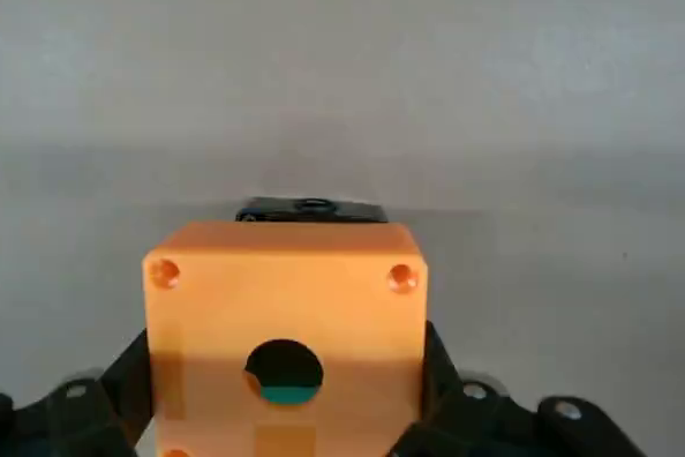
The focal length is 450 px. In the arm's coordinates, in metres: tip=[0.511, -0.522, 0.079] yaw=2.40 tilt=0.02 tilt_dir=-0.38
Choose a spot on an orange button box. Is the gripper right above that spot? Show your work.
Orange button box: at (284, 337)
Where the gripper would land: (294, 331)
Gap right in the picture ≈ 0.001 m
Gap up in the picture ≈ 0.014 m
Picture right, in the arm's axes = (cos(yaw), sin(yaw)) = (cos(2.40), sin(2.40)) = (-0.737, 0.675)
Picture up, in the arm's axes = (-sin(yaw), cos(yaw)) = (-0.675, -0.737)
Move = gap right × picture right + gap up × picture up = 0.001 × (-0.737, 0.675) + 0.014 × (-0.675, -0.737) = (-0.010, -0.010) m
New position = tip + move = (0.511, -0.522) + (-0.010, -0.010) = (0.501, -0.532) m
Distance to move = √((-0.010)² + (-0.010)²) = 0.014 m
Lined up (within 0.02 m)? 0.014 < 0.02, so yes
